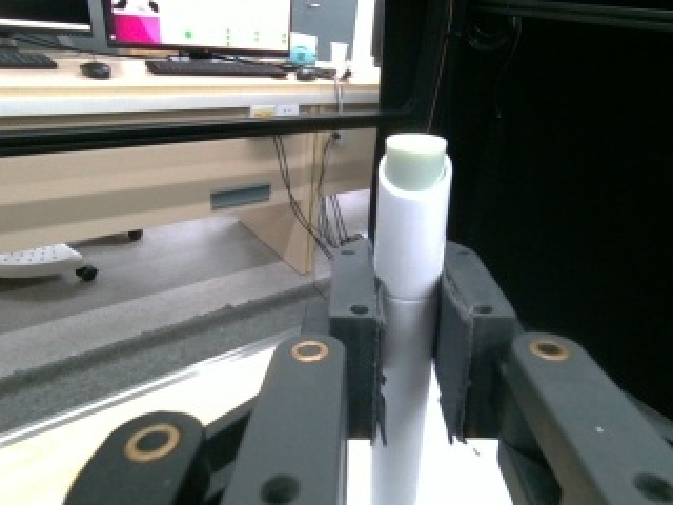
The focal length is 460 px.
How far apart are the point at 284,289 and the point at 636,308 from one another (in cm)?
116.8

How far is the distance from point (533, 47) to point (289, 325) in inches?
45.47

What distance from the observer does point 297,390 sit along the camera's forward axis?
62mm

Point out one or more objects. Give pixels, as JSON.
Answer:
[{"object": "wooden desk", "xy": [66, 158]}]

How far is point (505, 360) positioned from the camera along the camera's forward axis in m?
0.077

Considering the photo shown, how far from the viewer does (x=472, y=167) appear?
5.086 feet

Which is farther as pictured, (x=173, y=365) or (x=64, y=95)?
(x=173, y=365)

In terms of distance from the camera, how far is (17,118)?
1.069 meters

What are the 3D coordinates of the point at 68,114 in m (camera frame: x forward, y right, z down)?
(1.125, -0.649, -0.334)

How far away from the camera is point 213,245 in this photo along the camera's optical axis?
6.662 feet

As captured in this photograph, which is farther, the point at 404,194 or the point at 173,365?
the point at 173,365

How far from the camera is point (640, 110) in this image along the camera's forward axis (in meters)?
1.067

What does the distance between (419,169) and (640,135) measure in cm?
126.3

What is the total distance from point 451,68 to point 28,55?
1.209m

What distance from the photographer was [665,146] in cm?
103.5

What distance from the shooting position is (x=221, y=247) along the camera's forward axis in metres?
2.025

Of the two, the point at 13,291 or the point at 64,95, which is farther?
the point at 13,291

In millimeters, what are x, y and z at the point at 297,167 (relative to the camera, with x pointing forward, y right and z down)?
(1645, -138, -305)
